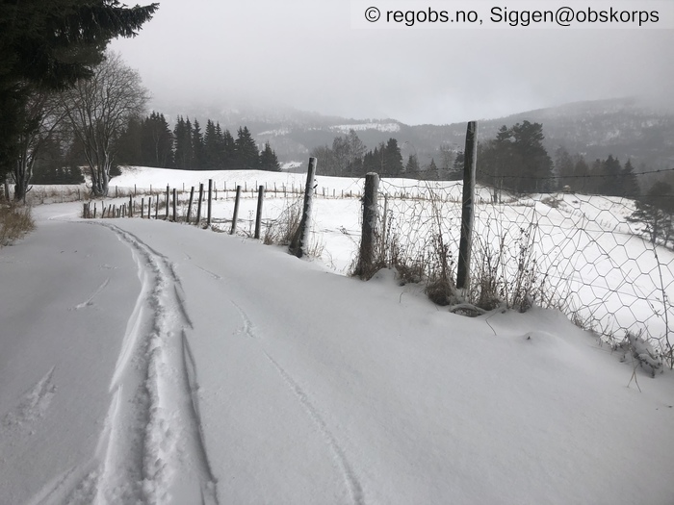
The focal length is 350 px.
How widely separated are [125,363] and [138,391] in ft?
1.17

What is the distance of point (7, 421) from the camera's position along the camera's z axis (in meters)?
1.65

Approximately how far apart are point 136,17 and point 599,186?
9.91 meters

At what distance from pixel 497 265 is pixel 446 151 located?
173 feet

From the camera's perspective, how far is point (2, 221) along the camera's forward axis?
715cm

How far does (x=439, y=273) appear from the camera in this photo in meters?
3.30

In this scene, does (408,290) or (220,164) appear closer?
(408,290)

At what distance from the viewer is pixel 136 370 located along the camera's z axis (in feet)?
6.68

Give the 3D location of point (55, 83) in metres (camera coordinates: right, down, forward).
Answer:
(-5.26, -3.16, 6.51)

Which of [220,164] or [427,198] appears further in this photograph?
[220,164]

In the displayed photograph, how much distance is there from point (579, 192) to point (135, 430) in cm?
382

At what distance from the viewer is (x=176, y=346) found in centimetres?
238

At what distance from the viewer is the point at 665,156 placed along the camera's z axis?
175ft

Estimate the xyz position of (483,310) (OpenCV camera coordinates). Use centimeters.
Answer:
(125, 49, 296)

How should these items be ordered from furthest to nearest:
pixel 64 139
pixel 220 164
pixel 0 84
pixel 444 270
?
pixel 220 164
pixel 64 139
pixel 0 84
pixel 444 270

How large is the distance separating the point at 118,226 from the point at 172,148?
78.3m

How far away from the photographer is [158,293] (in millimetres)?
3443

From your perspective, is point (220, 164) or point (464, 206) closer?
point (464, 206)

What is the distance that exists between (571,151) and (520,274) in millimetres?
87594

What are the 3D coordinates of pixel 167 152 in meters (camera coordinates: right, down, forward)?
(-35.60, -20.98, 73.06)

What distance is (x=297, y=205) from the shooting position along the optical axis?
7.30 metres

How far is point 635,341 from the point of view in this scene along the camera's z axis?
7.46 ft

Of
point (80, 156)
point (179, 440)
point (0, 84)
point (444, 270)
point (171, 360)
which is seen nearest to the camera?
point (179, 440)
